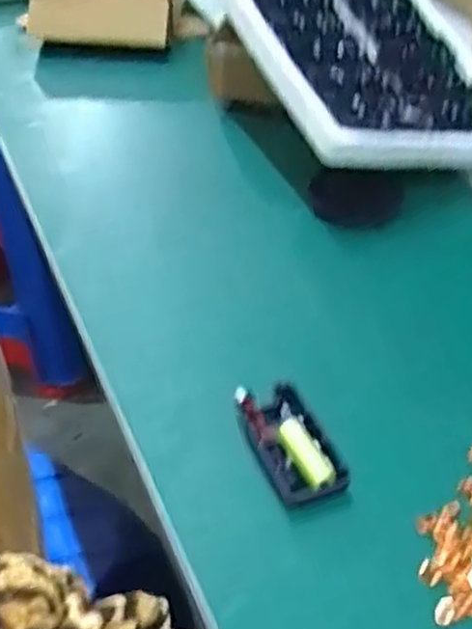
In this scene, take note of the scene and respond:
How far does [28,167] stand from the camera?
0.77 meters

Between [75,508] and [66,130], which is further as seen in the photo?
[66,130]

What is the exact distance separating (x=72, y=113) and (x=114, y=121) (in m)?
0.06

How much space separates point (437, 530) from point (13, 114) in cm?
63.8

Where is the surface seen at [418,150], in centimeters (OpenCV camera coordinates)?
(15.5, -13.6, 67.5)

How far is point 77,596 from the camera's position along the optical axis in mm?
315

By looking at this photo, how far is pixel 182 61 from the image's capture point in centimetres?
93.6

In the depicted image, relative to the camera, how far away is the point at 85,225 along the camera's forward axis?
0.72 meters

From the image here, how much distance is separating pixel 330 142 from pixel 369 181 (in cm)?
6.8

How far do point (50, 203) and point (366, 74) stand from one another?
31.1 cm

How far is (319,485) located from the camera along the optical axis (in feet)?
1.50

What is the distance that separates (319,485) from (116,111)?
0.50 metres

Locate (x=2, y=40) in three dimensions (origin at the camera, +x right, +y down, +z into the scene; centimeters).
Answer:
(-28.6, -33.1, 100.8)

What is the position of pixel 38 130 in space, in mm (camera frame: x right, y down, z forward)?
(-200, -182, 819)

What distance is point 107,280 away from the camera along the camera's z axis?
709 millimetres

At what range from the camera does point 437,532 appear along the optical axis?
44.4cm

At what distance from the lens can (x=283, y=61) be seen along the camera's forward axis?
0.70m

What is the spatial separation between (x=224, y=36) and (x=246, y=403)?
1.495 feet

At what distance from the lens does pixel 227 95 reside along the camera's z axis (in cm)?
84.5
